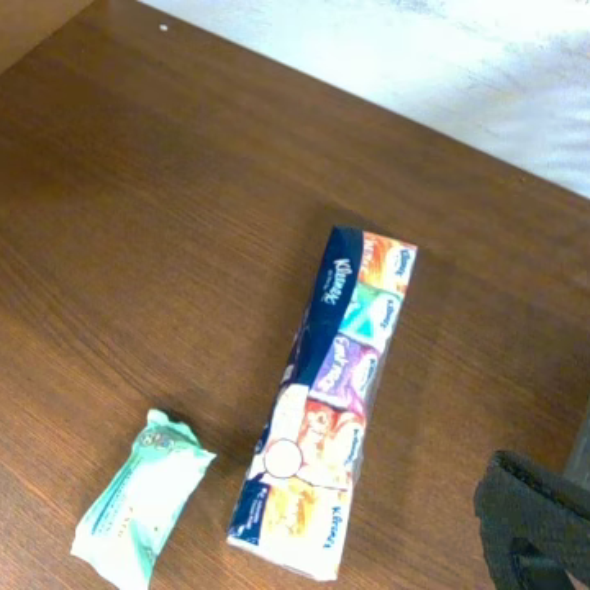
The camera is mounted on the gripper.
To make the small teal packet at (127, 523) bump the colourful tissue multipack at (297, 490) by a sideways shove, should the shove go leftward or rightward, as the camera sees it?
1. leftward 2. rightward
2. rightward

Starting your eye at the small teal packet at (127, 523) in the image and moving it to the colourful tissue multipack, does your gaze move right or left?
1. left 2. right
2. right

